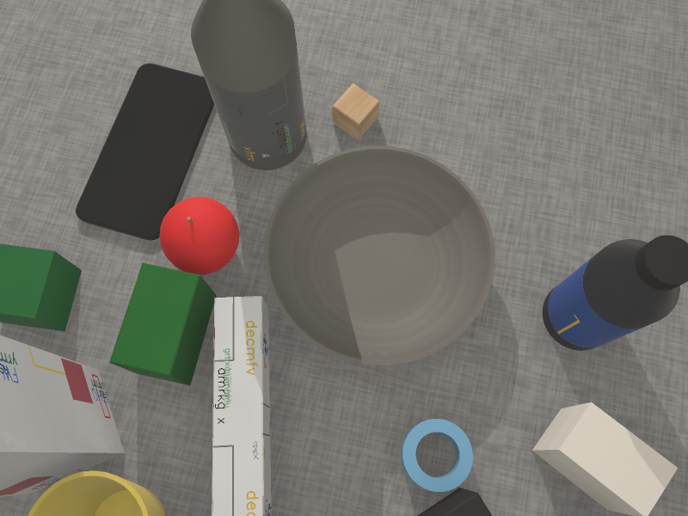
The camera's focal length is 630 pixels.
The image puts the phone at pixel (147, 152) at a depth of 54 cm.
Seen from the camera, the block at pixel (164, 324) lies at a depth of 44 cm.
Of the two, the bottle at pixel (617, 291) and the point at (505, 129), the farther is the point at (505, 129).
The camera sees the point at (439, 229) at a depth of 52 cm.
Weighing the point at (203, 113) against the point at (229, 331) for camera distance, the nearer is the point at (229, 331).
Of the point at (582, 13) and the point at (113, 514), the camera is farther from the point at (582, 13).
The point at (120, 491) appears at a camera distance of 47 cm.
